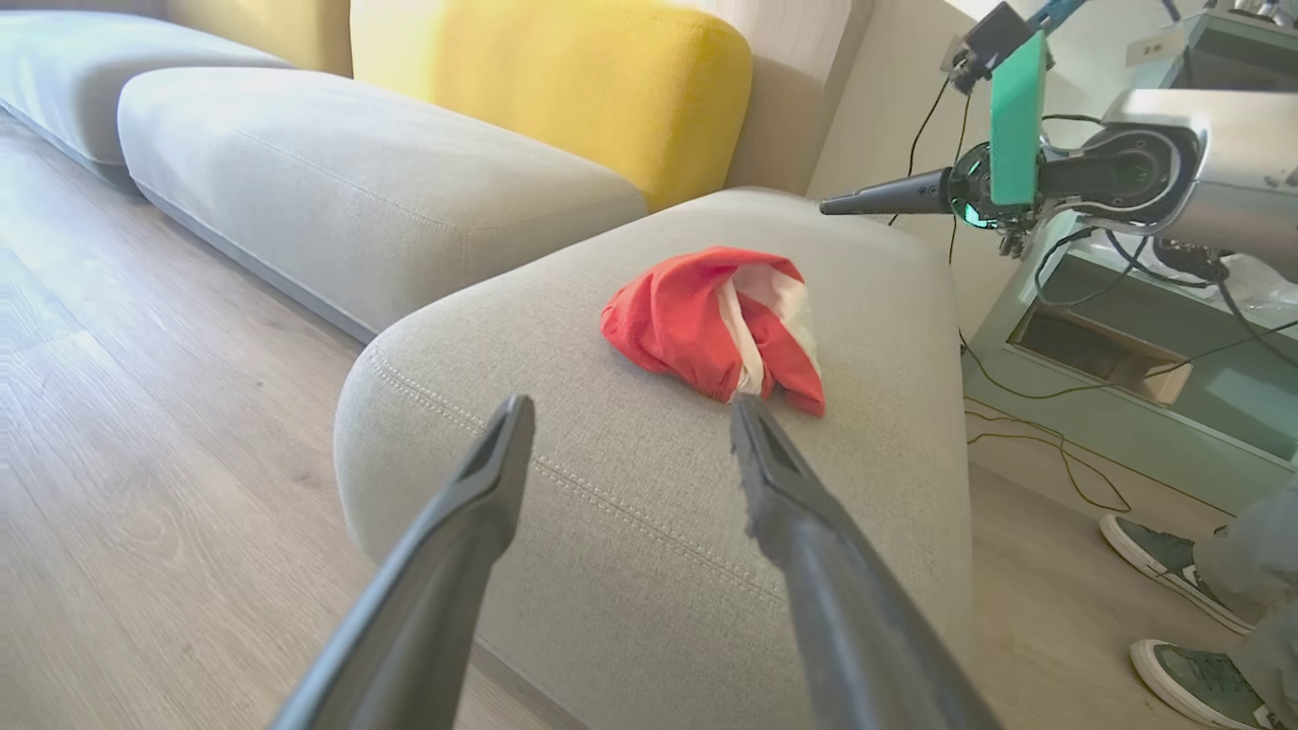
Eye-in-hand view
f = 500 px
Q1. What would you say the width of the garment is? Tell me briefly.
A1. roughly 11.7 centimetres

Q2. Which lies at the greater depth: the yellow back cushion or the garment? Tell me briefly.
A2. The more distant is the yellow back cushion.

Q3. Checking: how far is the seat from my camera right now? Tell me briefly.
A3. 44.1 centimetres, roughly.

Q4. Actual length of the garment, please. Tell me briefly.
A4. around 16.6 centimetres

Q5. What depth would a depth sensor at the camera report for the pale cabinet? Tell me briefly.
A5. About 116.2 centimetres.

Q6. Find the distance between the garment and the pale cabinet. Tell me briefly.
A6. 129.1 centimetres

